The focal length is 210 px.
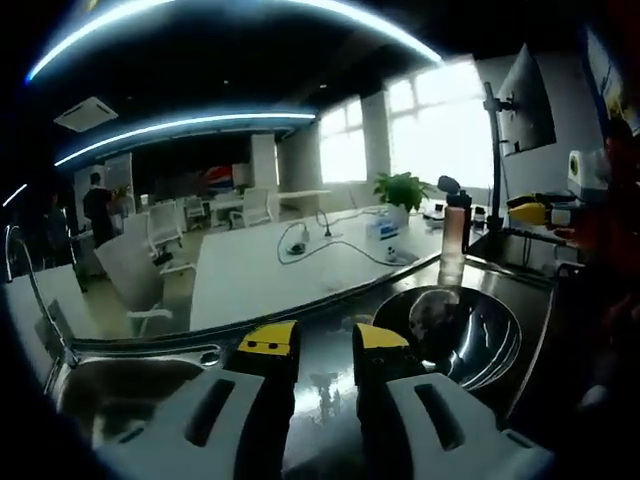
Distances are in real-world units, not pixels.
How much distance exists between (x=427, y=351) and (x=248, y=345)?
254 millimetres

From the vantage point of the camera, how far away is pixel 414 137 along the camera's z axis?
297.0 cm

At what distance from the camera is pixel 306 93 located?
3552mm

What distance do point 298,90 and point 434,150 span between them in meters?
2.675

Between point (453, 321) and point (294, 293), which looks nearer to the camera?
point (453, 321)

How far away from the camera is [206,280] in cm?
64.6

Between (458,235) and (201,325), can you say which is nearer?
(201,325)

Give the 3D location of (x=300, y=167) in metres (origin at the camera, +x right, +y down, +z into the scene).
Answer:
(-0.758, -1.785, 5.889)

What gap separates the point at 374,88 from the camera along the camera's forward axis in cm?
328.5

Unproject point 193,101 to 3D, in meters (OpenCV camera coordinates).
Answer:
(-2.327, -2.233, 2.641)

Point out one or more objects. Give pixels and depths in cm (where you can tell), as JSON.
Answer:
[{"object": "wet steel counter", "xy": [320, 385], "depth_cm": 23.0}, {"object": "dark-capped bottle", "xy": [452, 235], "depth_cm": 46.6}, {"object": "steel bowl", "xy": [455, 335], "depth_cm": 22.1}, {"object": "sink basin", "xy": [130, 395]}]

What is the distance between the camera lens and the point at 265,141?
220.55 inches

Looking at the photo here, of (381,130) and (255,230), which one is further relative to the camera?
(381,130)

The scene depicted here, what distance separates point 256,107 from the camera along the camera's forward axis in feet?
12.253

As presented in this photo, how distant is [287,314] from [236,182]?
19.146 ft

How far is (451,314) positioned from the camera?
238mm

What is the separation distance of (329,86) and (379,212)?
3.163 meters

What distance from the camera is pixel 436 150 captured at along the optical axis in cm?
271.8
